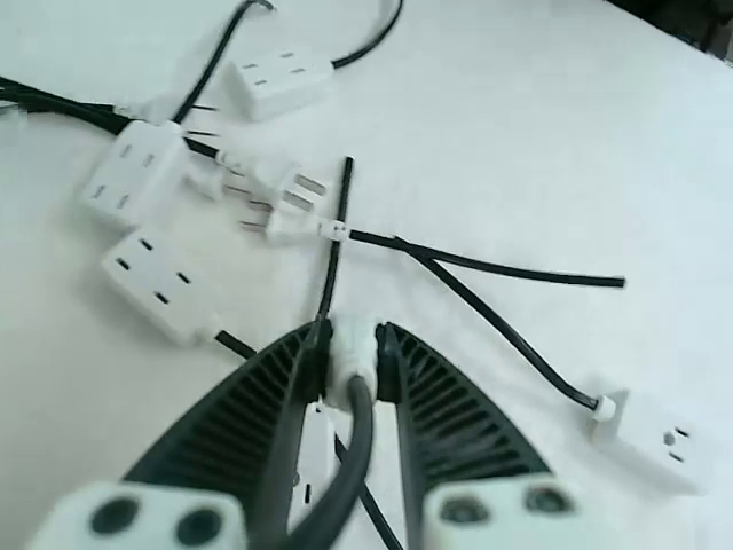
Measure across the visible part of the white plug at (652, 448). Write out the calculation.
Actual size ≈ 3.1 cm
Edge pixels: (638, 472), (673, 414)
Size in pixels = √((673 − 638)² + (472 − 414)²) = 68 px
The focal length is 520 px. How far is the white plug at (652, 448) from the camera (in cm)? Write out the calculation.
Distance = focal length × actual size / size in pixels = 520 × 3.1 / 68 = 23.7 cm
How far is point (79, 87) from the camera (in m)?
0.27
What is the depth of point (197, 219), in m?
0.25
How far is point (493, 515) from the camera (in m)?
0.07
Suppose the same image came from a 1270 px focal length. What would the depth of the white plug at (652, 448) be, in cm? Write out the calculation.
Distance = focal length × actual size / size in pixels = 1270 × 3.1 / 68 = 57.9 cm
